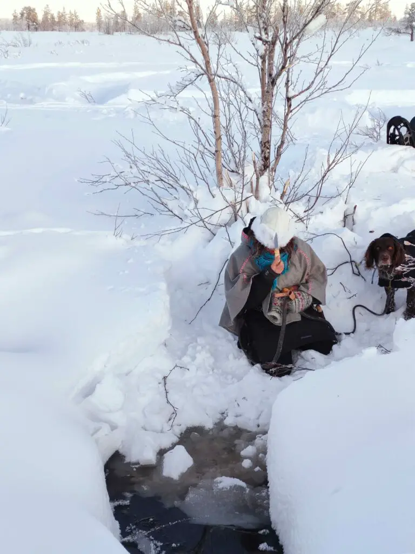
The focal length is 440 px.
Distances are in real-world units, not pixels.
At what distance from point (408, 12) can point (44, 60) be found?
14386mm

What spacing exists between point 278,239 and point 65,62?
13.3 m

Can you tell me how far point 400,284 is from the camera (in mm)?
3438

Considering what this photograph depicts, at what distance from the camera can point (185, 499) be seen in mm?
2375

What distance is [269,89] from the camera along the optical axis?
13.6ft

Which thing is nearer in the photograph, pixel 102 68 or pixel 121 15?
pixel 121 15

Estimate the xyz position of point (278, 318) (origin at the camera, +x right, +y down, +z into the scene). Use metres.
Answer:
(0.52, 0.30, 3.20)

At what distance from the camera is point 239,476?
2521 millimetres

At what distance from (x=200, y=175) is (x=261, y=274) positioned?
96.4 inches

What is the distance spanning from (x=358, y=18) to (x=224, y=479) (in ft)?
12.1

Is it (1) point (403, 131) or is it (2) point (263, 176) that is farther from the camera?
(1) point (403, 131)

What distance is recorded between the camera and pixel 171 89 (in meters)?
4.24

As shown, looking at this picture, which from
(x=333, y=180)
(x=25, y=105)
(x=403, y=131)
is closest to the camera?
(x=333, y=180)

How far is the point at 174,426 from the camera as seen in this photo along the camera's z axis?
282 cm

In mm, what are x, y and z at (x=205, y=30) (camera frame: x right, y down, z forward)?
(-17, -2264, 4031)

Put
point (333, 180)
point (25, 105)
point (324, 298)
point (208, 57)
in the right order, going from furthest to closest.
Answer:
1. point (25, 105)
2. point (333, 180)
3. point (208, 57)
4. point (324, 298)

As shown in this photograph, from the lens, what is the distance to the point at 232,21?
551 centimetres

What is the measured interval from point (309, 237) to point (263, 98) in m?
1.42

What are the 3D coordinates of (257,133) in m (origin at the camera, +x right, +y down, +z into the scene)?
(0.58, -1.65, 5.05)

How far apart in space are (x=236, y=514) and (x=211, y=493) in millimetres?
183

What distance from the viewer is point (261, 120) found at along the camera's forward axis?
170 inches

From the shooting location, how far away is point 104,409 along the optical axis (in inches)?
102

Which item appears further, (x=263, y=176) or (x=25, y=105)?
(x=25, y=105)
